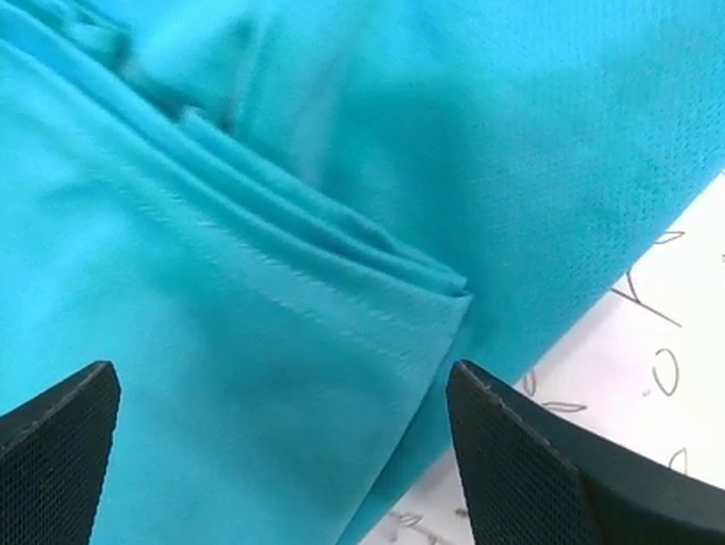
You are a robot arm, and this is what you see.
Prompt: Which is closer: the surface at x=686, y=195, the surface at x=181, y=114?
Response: The surface at x=686, y=195.

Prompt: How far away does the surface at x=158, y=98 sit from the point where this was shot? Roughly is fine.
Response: 18 cm.

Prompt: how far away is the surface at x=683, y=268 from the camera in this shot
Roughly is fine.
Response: 16 cm.

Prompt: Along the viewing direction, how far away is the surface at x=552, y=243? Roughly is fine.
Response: 16 cm.

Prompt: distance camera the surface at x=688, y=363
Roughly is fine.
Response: 17 cm.

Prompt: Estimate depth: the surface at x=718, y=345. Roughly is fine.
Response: 16 cm.

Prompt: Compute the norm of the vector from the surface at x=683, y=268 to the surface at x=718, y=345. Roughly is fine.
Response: 2 cm.

